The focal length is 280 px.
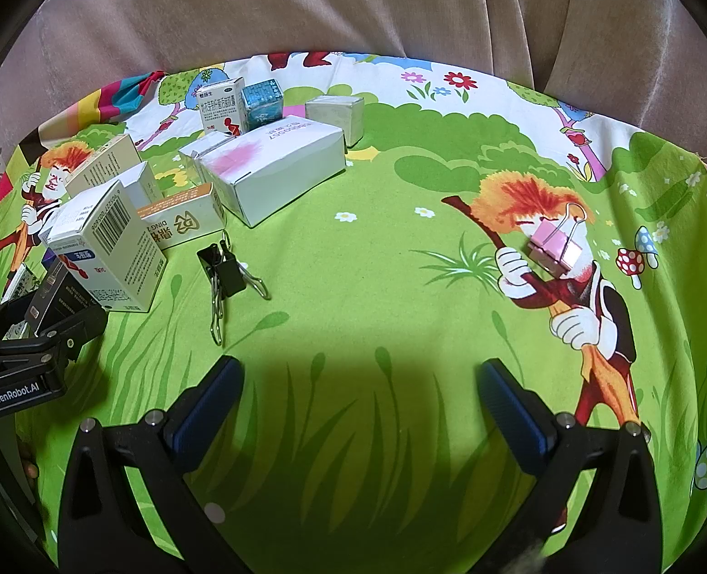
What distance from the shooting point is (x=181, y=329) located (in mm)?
125

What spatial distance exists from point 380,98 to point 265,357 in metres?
0.31

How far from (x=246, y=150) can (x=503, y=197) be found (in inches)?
7.40

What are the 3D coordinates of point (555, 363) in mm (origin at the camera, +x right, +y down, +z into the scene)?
(100, 39, 109)

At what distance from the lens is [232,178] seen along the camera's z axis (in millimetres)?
144

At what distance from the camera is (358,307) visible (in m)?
0.13

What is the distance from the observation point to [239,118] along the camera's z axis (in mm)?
214

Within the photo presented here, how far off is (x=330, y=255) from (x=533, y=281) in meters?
0.12

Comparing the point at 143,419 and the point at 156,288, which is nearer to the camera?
the point at 143,419

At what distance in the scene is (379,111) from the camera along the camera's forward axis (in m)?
0.27

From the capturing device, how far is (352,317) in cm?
12.9

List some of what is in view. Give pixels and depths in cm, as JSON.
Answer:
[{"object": "bright green cartoon-printed cloth", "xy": [379, 276], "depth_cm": 14.3}]

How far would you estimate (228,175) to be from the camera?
14.6 centimetres

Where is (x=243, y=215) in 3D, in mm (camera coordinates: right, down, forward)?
(-68, -44, 158)

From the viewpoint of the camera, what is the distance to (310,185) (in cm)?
18.3

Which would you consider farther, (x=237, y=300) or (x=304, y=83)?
(x=304, y=83)

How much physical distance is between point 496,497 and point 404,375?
69 millimetres

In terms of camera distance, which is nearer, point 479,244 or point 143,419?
point 143,419
